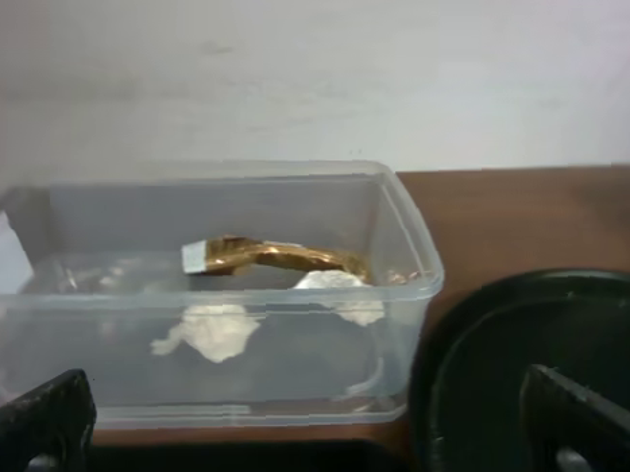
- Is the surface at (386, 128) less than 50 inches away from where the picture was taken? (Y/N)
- Y
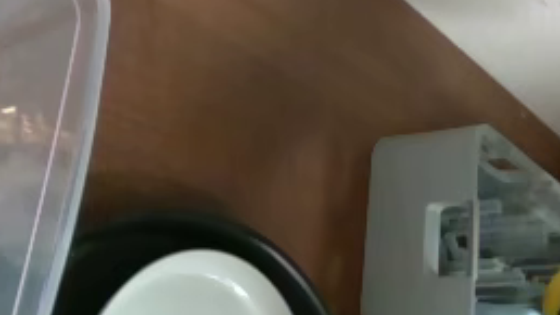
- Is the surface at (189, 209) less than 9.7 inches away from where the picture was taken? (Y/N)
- N
